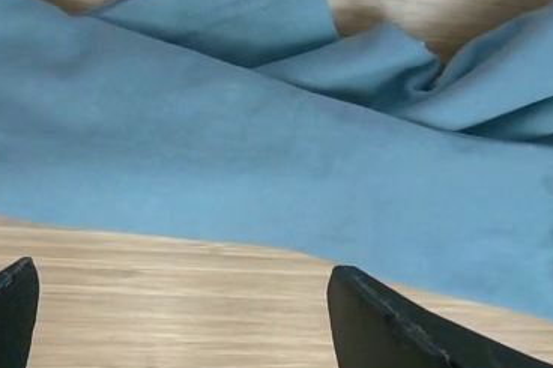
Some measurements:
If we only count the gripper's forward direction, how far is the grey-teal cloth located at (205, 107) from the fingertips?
~0.089 m

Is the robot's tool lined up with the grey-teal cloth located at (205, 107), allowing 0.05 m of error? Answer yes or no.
yes

